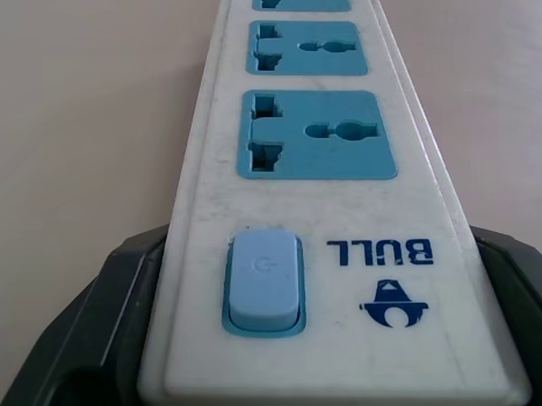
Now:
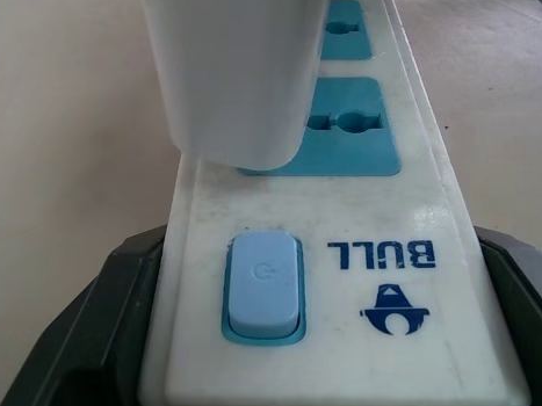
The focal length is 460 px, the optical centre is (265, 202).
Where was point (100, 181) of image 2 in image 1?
hidden
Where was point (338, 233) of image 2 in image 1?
moved
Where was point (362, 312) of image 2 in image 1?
moved
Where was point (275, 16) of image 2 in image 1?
moved
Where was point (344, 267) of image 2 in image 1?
moved
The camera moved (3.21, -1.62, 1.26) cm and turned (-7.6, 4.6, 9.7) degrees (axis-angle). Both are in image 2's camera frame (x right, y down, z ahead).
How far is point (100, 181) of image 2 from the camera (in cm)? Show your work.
Match in image 1: hidden, so can't triangulate
Depth ≈ 13.2 cm
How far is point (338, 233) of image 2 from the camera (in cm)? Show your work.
Match in image 1: it moved, so can't triangulate
Depth ≈ 8.2 cm
